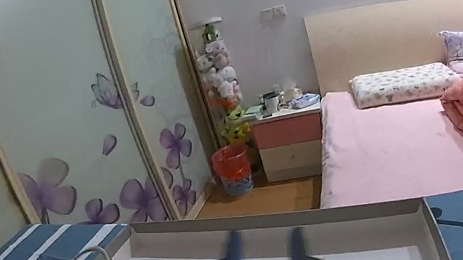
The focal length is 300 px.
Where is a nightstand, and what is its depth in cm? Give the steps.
Location: (289, 137)
Endpoints: (284, 109), (299, 177)
Size in the image = √((299 - 284)² + (177 - 109)²) = 70 px
True size ≈ 46.3 cm
Distance = focal length · true size / size in the image = 300 · 46.3 / 70 = 198.4 cm
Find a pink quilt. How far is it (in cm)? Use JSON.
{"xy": [392, 152], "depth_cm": 107.2}
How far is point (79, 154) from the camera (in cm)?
111.3
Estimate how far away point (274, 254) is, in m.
0.28
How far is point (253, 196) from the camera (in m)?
1.96
